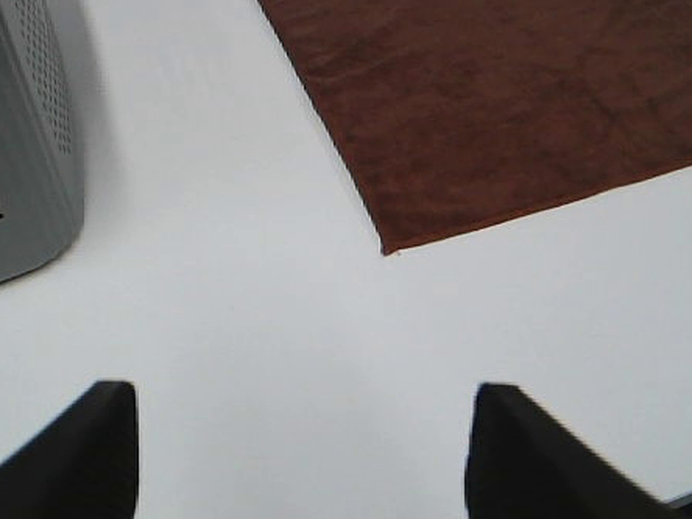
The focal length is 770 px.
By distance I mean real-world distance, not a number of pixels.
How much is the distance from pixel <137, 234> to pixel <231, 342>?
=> 105 mm
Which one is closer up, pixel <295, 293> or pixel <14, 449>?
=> pixel <14, 449>
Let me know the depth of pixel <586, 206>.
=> 490 mm
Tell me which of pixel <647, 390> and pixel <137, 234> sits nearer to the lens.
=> pixel <647, 390>
